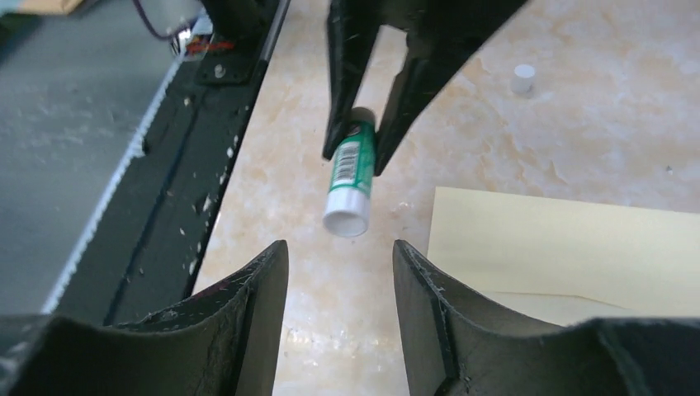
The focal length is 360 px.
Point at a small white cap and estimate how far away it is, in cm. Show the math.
Pixel: (523, 73)
Edge pixels: (519, 93), (526, 64)
Apparent size = sqrt((526 - 519)**2 + (93 - 64)**2) = 30 px
True size ~ 2.8 cm
Distance = focal length * true size / apparent size = 360 * 2.8 / 30 = 33.6 cm
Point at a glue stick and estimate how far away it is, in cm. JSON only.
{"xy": [346, 216], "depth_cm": 14.6}
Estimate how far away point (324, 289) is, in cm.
29.0
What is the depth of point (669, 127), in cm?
32.0
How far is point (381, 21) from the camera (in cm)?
13.4
